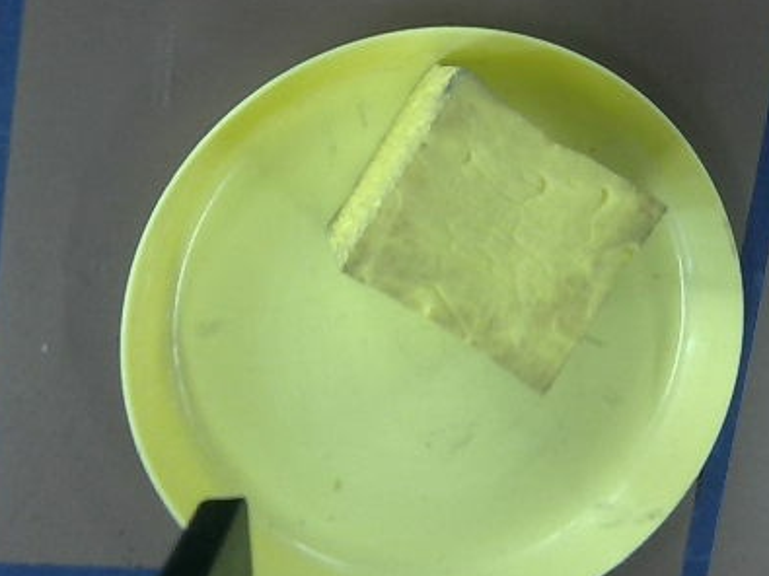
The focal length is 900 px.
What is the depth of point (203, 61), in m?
0.26
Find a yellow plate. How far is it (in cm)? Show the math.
Location: (431, 497)
Edge pixels: (209, 135), (659, 523)
Size in pixels = sqrt((659 - 209)^2 + (523 - 135)^2) = 594 px
True size ≈ 18.6 cm
Depth = focal length * true size / size in pixels = 900 * 18.6 / 594 = 28.2 cm
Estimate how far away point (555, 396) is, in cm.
29.1
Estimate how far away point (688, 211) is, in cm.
28.0
